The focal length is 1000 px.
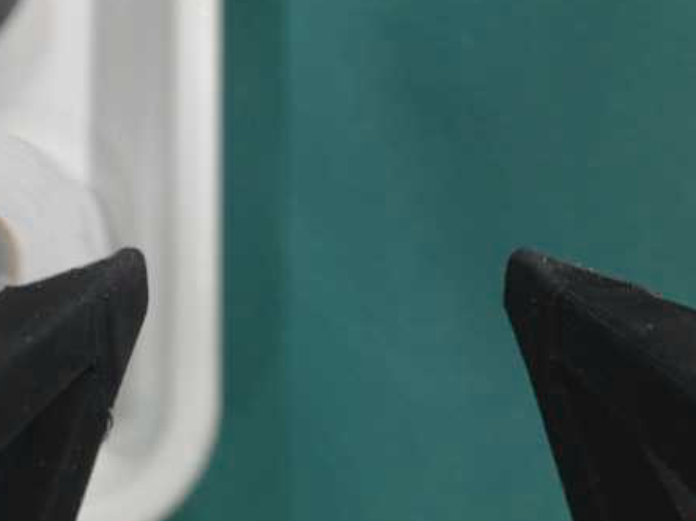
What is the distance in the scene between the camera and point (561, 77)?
26.5 cm

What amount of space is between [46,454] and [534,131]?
0.551 feet

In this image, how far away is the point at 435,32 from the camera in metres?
0.267

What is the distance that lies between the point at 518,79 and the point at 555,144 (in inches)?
0.77

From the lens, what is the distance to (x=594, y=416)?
139mm

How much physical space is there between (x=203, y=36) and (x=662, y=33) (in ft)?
0.401

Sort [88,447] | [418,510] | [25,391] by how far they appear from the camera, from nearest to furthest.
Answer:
[25,391] < [88,447] < [418,510]

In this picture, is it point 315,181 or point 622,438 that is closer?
point 622,438

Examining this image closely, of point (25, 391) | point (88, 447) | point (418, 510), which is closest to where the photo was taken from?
point (25, 391)

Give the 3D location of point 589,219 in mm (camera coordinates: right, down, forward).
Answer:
(62, -11, 260)

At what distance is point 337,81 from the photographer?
0.265m

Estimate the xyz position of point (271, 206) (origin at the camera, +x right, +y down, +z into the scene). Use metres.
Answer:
(-0.020, -0.014, 0.261)

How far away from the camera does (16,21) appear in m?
0.268

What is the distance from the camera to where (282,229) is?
0.260 metres

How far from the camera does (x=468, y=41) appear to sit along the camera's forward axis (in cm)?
26.6

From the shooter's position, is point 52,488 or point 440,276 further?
point 440,276

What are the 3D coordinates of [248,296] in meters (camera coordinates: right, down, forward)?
(-0.026, 0.009, 0.257)

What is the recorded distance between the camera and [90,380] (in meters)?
0.143

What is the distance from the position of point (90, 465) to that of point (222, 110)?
0.458ft

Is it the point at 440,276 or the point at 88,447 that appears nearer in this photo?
the point at 88,447

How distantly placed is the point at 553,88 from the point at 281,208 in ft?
0.256

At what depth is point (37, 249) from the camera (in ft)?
0.781

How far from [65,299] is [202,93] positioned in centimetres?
10.2
